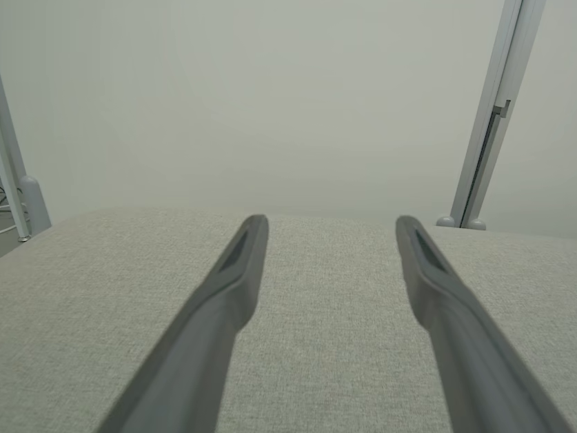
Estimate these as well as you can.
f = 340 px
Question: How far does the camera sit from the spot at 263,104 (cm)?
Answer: 68.4 centimeters

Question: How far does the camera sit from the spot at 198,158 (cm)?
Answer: 76.9 centimeters

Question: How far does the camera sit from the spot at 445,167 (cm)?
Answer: 67.1 centimeters

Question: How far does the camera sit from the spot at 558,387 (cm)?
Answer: 20.7 centimeters

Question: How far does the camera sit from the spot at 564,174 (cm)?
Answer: 62.6 centimeters

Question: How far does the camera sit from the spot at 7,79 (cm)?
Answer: 76.5 centimeters

